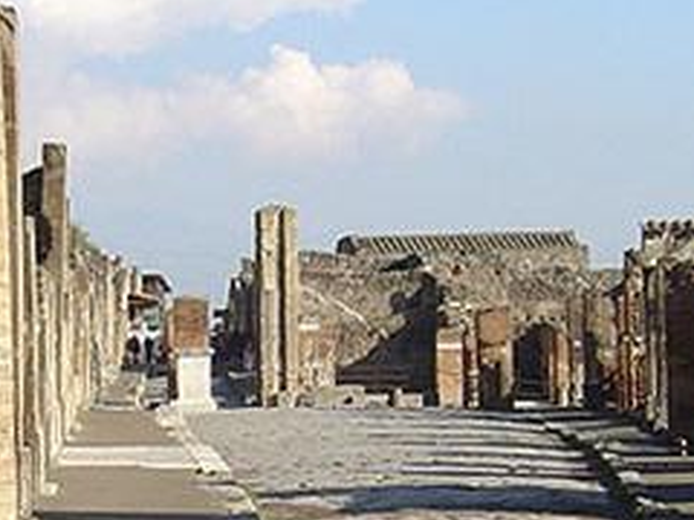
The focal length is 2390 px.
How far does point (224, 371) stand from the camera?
71846 millimetres

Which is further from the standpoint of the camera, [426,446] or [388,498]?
[426,446]

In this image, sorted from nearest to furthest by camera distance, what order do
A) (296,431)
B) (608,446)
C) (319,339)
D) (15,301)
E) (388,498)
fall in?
1. (15,301)
2. (388,498)
3. (608,446)
4. (296,431)
5. (319,339)

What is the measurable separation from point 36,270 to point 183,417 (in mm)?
16116

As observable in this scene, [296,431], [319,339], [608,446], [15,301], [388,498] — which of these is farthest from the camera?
[319,339]

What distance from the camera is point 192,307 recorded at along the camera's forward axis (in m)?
49.0

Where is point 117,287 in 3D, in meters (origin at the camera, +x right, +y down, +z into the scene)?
(-6.02, 0.72, 62.50)

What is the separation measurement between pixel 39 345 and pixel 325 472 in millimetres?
4585

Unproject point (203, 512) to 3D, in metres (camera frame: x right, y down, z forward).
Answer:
(-1.16, 2.04, 19.24)

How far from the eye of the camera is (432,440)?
106 ft

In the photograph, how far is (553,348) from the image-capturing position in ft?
167

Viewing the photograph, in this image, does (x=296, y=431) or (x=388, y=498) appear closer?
(x=388, y=498)

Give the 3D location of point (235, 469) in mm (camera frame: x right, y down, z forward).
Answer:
(-1266, 2383, 27091)

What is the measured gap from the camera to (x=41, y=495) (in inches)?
820

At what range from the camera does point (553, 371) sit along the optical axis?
50.7 metres

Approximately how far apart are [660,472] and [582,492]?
868 millimetres

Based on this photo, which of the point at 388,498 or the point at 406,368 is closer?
the point at 388,498

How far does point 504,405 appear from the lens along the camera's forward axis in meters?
48.4

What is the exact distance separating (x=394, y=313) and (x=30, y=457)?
42993 millimetres

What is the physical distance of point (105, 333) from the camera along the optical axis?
5467 centimetres

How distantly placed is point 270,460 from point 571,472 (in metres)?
4.12

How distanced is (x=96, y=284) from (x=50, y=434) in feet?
78.7

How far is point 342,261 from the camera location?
6333cm
